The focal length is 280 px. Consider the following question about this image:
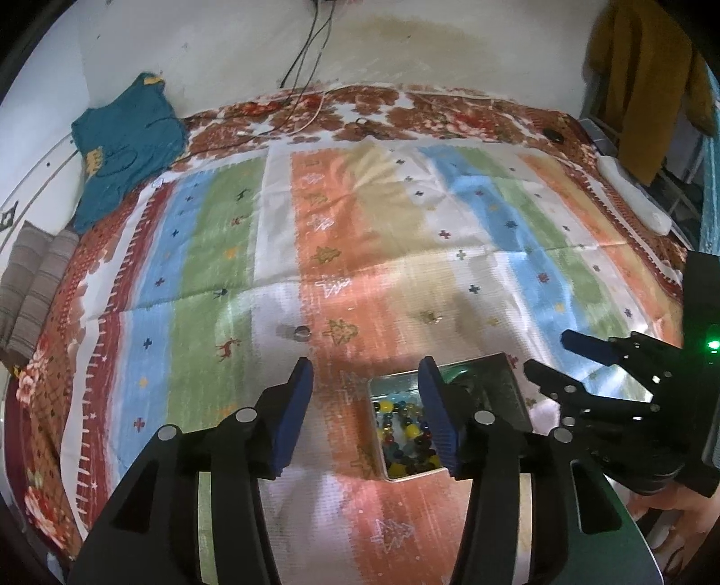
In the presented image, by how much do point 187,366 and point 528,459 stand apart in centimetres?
34.3

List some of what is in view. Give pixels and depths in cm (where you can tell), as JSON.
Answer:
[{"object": "small gold ring", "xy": [432, 319]}, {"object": "metal tin", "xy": [508, 373], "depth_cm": 23.4}, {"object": "floral sheet", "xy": [404, 107], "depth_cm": 72.5}, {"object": "mustard garment", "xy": [638, 81]}, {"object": "silver ring", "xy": [300, 334]}, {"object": "teal shirt", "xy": [125, 144]}]

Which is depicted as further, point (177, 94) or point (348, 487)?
point (177, 94)

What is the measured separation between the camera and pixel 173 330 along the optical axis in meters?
0.302

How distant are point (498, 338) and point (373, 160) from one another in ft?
1.431

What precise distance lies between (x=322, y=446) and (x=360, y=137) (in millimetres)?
680

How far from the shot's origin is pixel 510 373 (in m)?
0.232

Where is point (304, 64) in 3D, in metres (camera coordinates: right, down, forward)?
(-0.200, -0.777, 0.664)

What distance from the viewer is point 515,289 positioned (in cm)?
36.6

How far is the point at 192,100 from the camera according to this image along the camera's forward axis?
2.128 ft

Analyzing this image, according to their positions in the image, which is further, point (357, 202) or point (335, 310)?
point (357, 202)

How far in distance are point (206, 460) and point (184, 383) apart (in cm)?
26.7

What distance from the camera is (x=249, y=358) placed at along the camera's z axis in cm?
28.9

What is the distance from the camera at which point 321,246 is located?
40.2 cm

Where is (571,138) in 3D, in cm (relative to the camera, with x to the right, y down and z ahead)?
(82.4, -63.0, 73.2)

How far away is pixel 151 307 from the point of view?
0.317 m

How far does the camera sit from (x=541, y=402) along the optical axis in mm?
257

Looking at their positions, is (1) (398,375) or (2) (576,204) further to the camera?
(2) (576,204)
